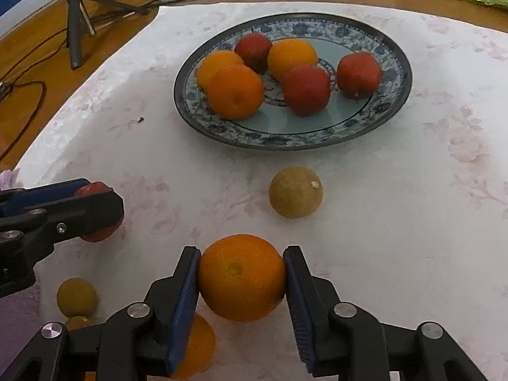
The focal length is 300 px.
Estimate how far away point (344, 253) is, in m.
0.134
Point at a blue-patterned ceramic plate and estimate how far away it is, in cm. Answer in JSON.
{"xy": [335, 37], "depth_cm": 23.3}
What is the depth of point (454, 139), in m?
0.155
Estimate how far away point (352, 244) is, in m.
0.136
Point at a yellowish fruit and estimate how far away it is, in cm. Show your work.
Position in the image: (295, 188)
Edge pixels: (269, 198), (321, 185)
Apparent span = sqrt((321 - 269)**2 + (198 - 185)**2) = 54 px
Real span ~ 2.6 cm
Depth = focal length * real span / apparent span = 300 * 2.6 / 54 = 14.4 cm
